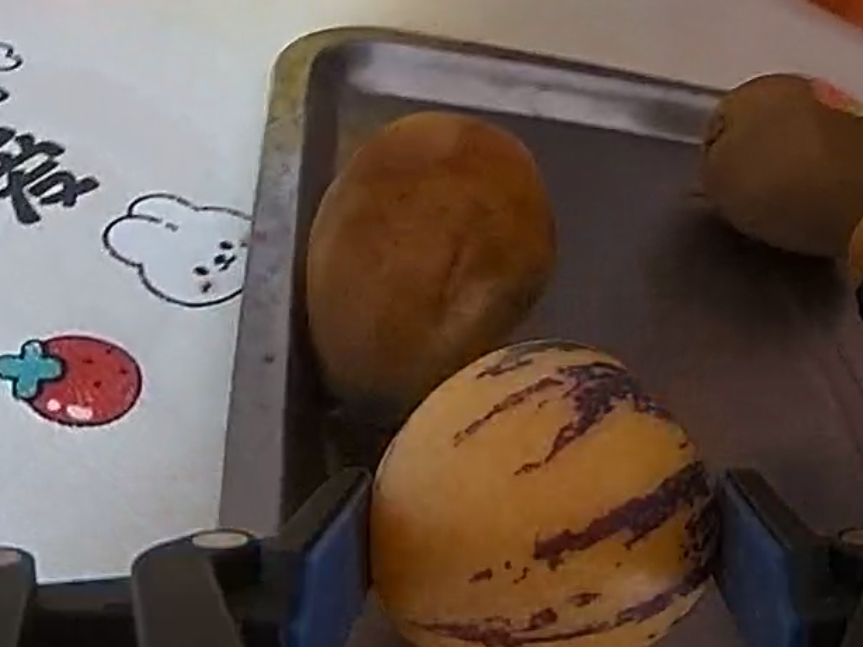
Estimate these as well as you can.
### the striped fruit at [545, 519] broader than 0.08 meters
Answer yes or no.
no

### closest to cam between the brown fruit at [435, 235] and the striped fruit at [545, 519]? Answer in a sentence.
It looks like the striped fruit is nearer.

